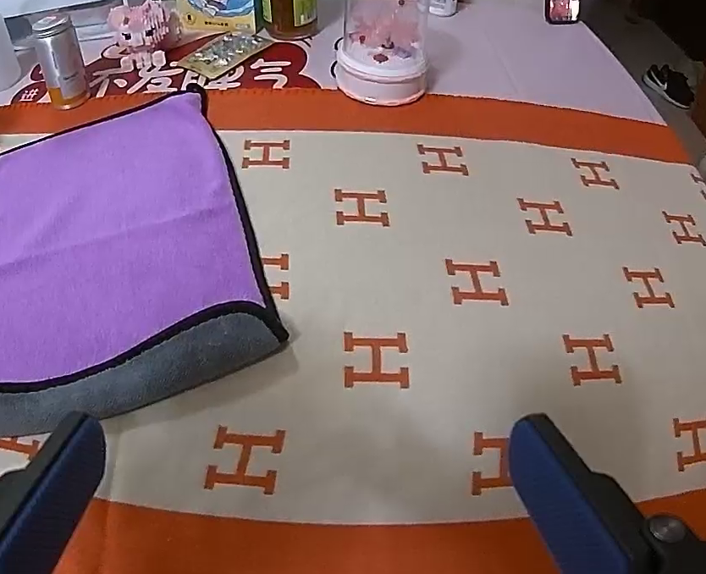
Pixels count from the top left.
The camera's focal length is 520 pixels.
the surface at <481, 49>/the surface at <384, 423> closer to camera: surface at <384, 423>
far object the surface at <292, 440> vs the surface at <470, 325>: surface at <470, 325>
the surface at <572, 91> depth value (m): 0.608
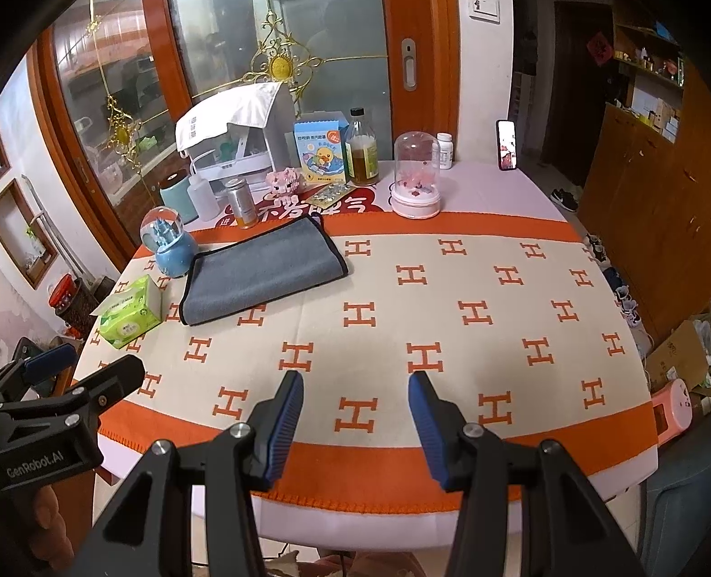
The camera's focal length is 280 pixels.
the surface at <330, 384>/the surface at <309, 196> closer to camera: surface at <330, 384>
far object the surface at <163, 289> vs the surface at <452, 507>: surface at <163, 289>
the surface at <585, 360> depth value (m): 0.306
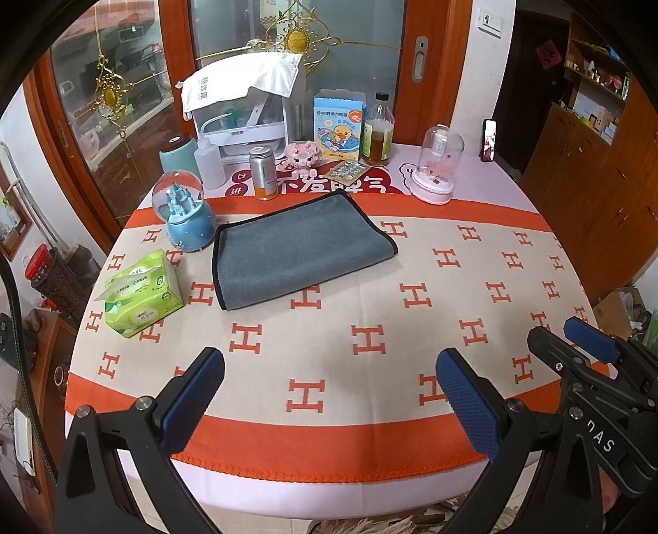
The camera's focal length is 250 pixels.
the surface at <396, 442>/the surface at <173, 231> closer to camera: surface at <396, 442>
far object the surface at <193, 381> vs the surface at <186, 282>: surface at <186, 282>
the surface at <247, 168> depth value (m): 0.609
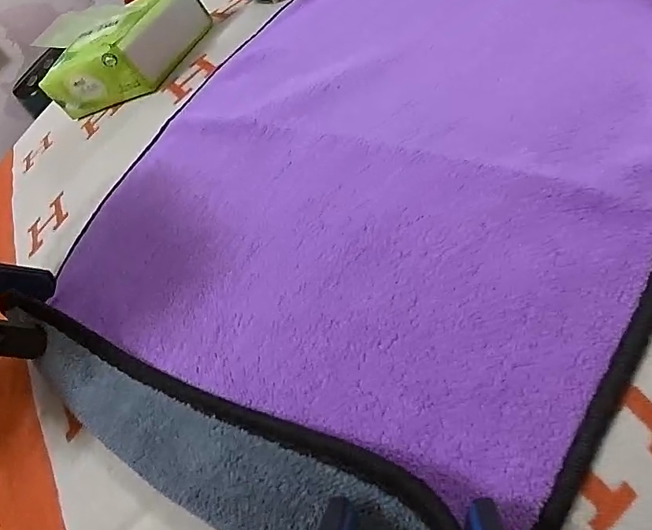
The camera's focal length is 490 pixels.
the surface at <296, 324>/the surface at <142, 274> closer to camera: surface at <296, 324>
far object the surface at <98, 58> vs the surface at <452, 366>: surface at <98, 58>
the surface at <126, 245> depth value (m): 0.249
